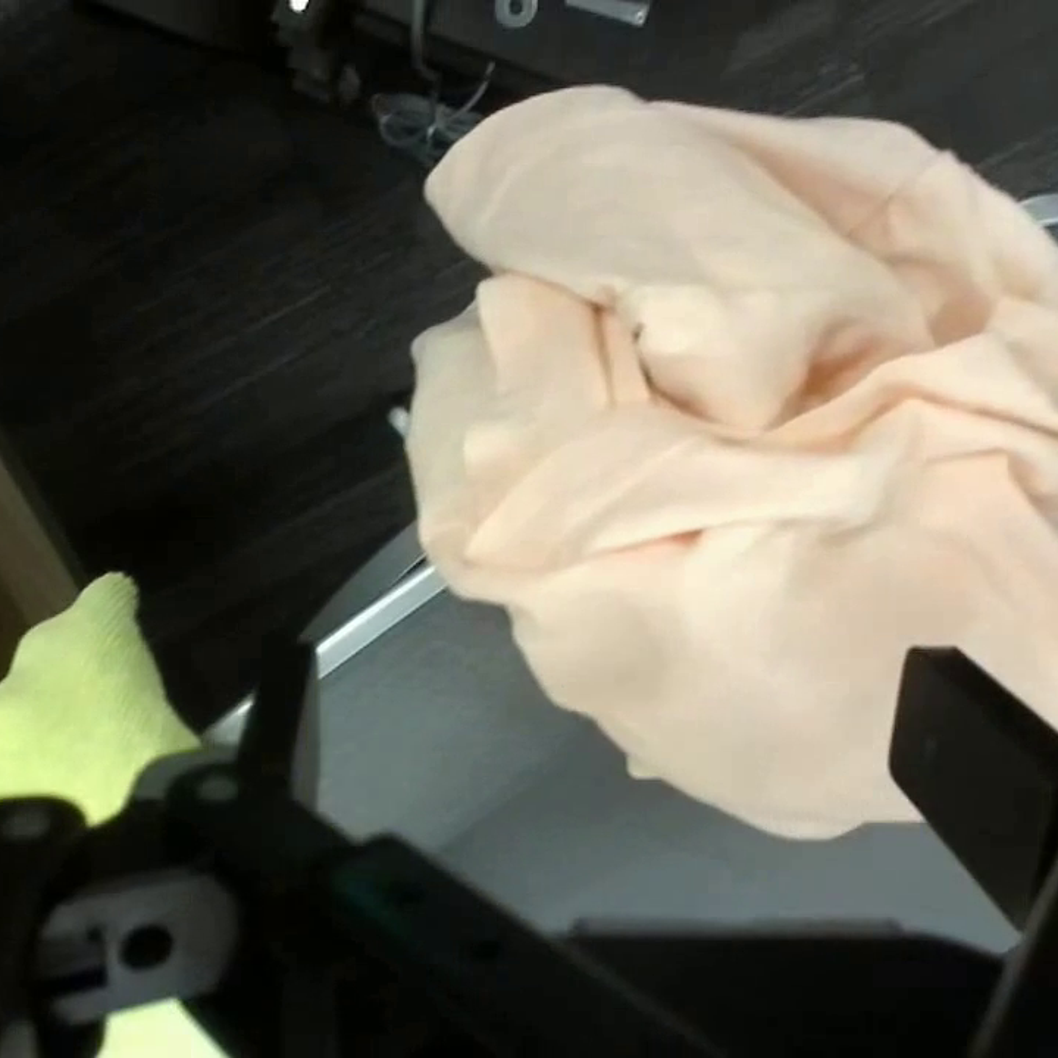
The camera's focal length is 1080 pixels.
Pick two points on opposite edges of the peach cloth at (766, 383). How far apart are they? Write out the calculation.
Physical span ≈ 17.0 cm
Endpoints: (697, 107), (877, 822)
Span in pixels = √((877 − 697)² + (822 − 107)²) = 737 px
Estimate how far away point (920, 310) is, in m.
0.236
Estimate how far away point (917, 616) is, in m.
0.219
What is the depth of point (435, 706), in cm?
28.5
